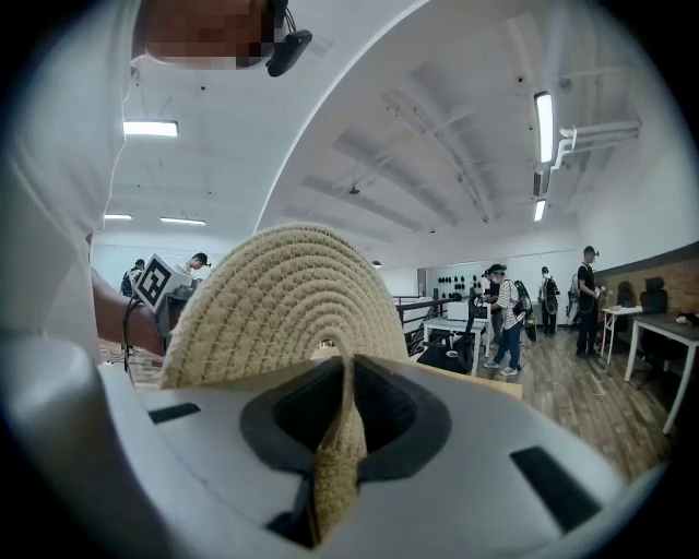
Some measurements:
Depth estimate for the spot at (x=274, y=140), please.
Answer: 2.10 m.
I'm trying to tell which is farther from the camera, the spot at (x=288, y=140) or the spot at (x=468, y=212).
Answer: The spot at (x=468, y=212).
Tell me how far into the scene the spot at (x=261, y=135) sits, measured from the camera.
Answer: 1.97 m.
